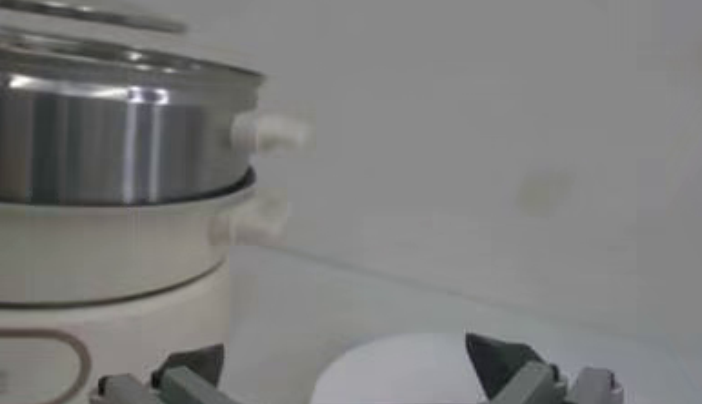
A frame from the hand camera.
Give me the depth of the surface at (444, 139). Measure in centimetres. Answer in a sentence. Relative to the camera, the surface at (444, 139) sits at a depth of 67.5 cm.
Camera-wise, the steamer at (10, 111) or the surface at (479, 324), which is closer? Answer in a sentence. Weighing the steamer at (10, 111) against the surface at (479, 324) for camera distance, the nearer is the steamer at (10, 111).
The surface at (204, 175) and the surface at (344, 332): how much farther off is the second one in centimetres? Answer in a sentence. Relative to the surface at (204, 175), the surface at (344, 332) is further back by 19.4 cm.
